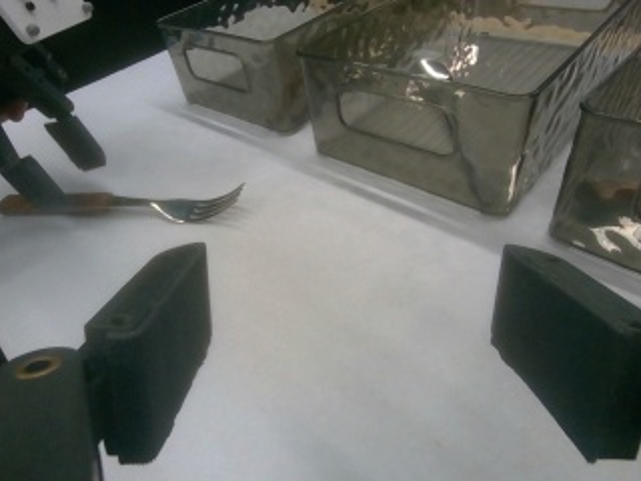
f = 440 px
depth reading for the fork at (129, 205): 0.313 metres
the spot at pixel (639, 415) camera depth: 0.071 metres
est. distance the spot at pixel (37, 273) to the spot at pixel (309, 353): 0.194 metres
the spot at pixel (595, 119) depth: 0.184 metres
